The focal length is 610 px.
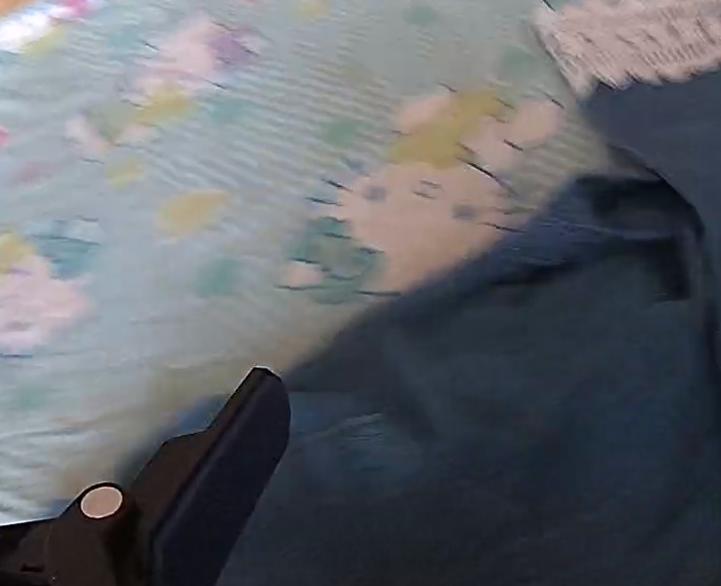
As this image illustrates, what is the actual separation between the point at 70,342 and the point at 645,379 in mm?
243

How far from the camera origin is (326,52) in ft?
1.069

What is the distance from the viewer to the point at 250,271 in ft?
0.862

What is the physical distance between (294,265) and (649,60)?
0.673ft

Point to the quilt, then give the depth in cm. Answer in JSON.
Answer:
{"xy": [16, 140], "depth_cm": 34.7}

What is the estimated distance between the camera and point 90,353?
10.16 inches

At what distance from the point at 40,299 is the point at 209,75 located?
0.158m

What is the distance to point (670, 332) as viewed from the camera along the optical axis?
0.196 meters

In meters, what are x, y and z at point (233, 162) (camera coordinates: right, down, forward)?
(-0.065, -0.062, 0.297)

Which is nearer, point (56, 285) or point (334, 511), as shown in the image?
point (334, 511)

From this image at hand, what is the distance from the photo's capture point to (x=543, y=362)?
20.3 centimetres

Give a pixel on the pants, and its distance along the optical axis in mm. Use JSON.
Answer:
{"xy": [513, 508], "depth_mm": 183}

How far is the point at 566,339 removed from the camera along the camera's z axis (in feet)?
0.670

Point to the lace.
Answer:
(712, 21)

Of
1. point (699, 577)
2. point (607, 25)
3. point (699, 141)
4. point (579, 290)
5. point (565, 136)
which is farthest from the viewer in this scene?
point (607, 25)

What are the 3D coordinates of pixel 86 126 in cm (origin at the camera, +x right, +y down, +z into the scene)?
(-17.2, -9.2, 33.8)

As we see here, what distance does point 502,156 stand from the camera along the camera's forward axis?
0.265 metres

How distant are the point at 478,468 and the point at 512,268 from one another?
74 mm

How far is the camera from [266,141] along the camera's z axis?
299mm

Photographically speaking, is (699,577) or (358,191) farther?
(358,191)
